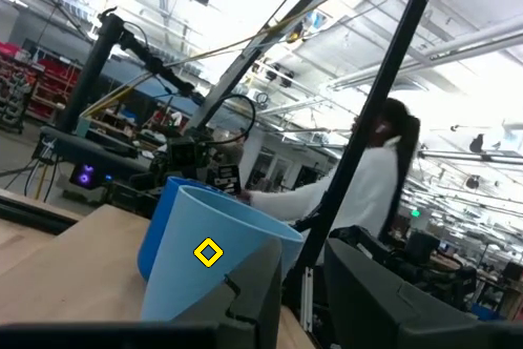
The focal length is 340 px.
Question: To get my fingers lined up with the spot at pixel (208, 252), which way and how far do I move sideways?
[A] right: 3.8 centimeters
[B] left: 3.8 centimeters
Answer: B

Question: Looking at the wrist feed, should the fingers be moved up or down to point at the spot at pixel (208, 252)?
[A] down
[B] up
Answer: A

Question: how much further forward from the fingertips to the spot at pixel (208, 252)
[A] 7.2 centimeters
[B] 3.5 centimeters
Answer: B

